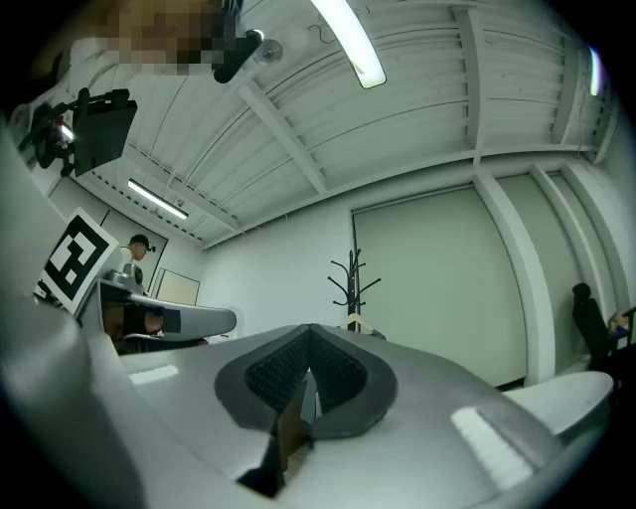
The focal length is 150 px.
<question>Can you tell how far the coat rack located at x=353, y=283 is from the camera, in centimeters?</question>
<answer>Roughly 107.2 centimeters</answer>
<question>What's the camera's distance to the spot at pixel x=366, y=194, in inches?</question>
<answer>Roughly 71.5 inches</answer>
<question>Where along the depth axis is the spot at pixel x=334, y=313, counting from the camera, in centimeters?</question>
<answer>Roughly 140.1 centimeters</answer>
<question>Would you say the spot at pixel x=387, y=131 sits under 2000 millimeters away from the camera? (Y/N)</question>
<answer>Y</answer>
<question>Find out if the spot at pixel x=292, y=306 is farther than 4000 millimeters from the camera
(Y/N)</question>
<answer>N</answer>
